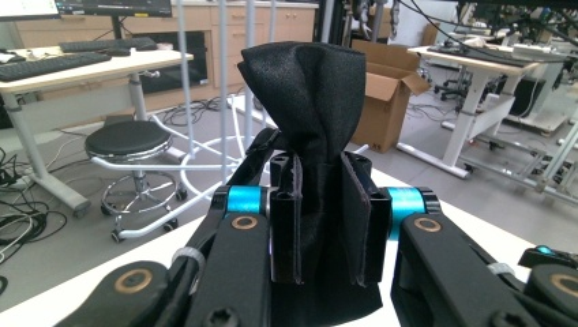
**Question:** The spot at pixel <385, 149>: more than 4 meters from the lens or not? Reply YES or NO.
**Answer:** NO

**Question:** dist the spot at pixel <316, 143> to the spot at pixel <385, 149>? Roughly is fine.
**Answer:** 2.2 meters

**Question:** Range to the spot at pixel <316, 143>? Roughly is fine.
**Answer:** 0.1 meters

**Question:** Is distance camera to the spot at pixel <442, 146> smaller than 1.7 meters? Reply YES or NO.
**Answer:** NO

